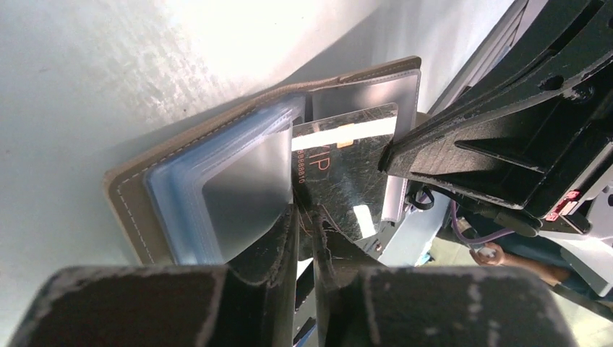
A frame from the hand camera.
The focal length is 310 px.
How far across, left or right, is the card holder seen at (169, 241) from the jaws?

left 45 millimetres

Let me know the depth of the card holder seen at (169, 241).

105 millimetres

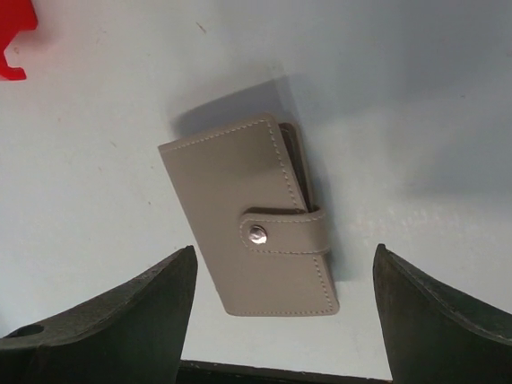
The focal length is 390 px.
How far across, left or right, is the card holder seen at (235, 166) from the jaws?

left 23 millimetres

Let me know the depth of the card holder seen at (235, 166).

180 millimetres

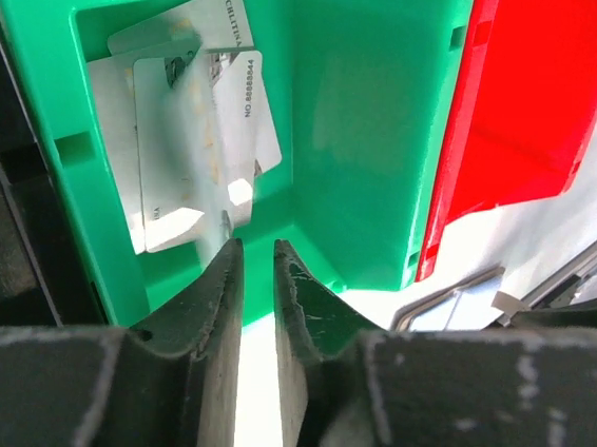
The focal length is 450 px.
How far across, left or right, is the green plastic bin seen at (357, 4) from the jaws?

right 35 millimetres

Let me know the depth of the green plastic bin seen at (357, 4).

156 millimetres

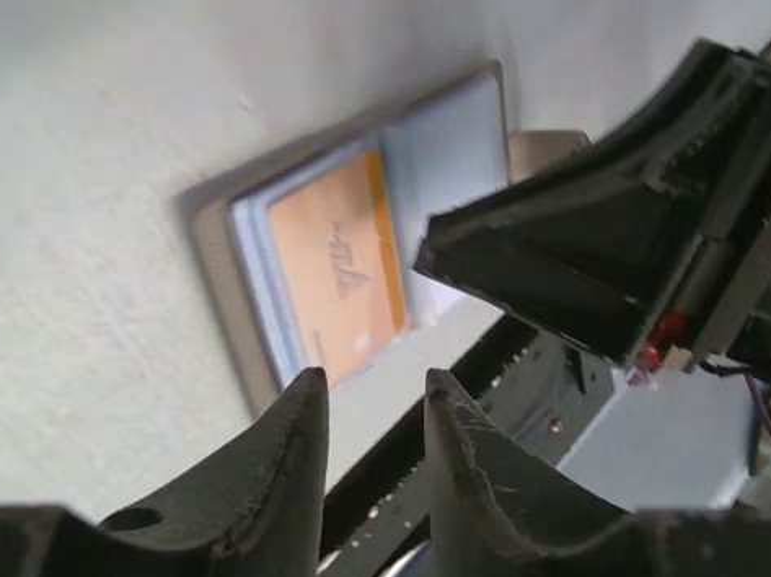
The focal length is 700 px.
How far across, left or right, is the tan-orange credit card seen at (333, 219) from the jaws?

left 16 millimetres

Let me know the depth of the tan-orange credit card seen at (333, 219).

260 millimetres

